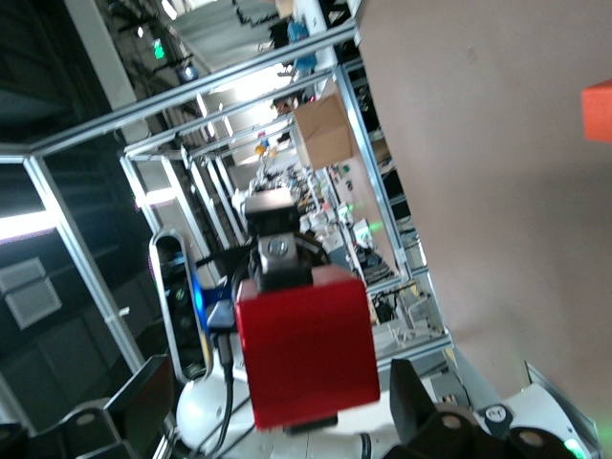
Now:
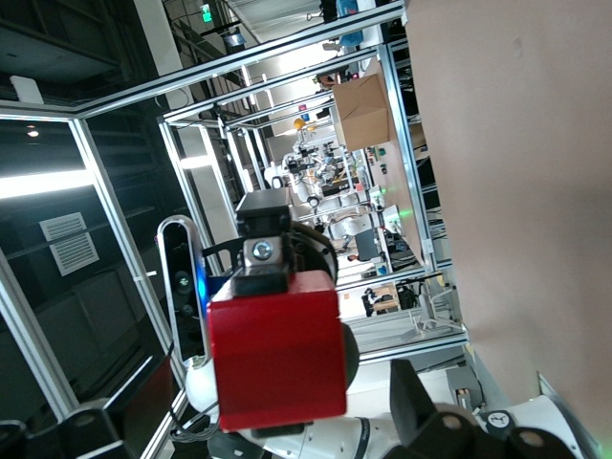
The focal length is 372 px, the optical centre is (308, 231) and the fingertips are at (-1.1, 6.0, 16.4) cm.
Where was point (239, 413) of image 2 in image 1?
[273, 407]
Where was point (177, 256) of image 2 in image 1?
[172, 270]
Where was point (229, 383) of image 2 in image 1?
[263, 373]
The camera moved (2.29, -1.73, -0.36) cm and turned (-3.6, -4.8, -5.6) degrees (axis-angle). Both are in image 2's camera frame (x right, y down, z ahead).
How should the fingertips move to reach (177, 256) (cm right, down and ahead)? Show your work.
In image 1: (172, 270)
Lens distortion: small
Without the rotation = (172, 270) rotated by (3.6, 4.8, 5.6) degrees = (205, 234)
Shift in x = 205 − 177 = 28 px
Pixels from centre = 205 − 308 = -103 px
Depth = (focal length × move right − pixels from centre × move ahead) ÷ shift = (372 × 2.29 − (-103) × (-0.36)) ÷ 28 = (851.88 − 37.08) ÷ 28 = 814.8 ÷ 28 = 29.1 cm
Right of the camera = (x − centre x) × depth ÷ focal length = (177 − 308) × 29.1 ÷ 372 = -10.2 cm
Down from the camera = (y − centre y) × depth ÷ focal length = (256 − 231) × 29.1 ÷ 372 = 2.0 cm
Offset = (right, down, depth) − fingertips = (-10.2, 2.0, 29.1) − (-1.1, 6.0, 16.4) = (-9.1, -4.0, 12.7) cm
Between the fingers? no
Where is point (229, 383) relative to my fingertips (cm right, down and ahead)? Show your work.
In image 1: (263, 373)
Lens distortion: small
Without the rotation = (263, 373) rotated by (3.6, 4.8, 5.6) degrees = (283, 342)
Shift in x = 283 − 229 = 54 px
Pixels from centre = 283 − 308 = -25 px
Depth = (focal length × move right − pixels from centre × move ahead) ÷ shift = (372 × 2.29 − (-25) × (-0.36)) ÷ 54 = (851.88 − 9) ÷ 54 = 842.88 ÷ 54 = 15.6 cm
Right of the camera ≈ -3.4 cm
Down from the camera ≈ 6.5 cm
Offset = (right, down, depth) − fingertips = (-3.4, 6.5, 15.6) − (-1.1, 6.0, 16.4) = (-2.3, 0.5, -0.8) cm
Between the fingers? maybe
